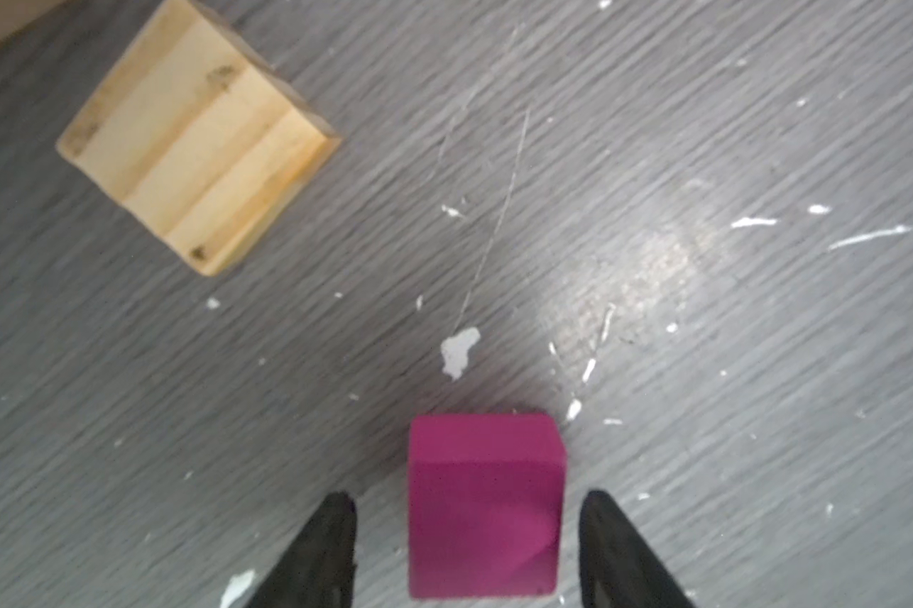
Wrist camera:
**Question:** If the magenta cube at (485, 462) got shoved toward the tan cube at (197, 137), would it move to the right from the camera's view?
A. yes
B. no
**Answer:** B

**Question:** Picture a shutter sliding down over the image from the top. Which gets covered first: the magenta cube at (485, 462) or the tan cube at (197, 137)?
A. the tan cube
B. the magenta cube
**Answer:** A

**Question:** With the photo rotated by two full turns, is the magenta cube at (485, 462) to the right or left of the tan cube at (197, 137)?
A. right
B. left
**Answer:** A

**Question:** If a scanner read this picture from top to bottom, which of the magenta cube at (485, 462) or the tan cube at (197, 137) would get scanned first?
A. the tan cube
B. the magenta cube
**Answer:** A

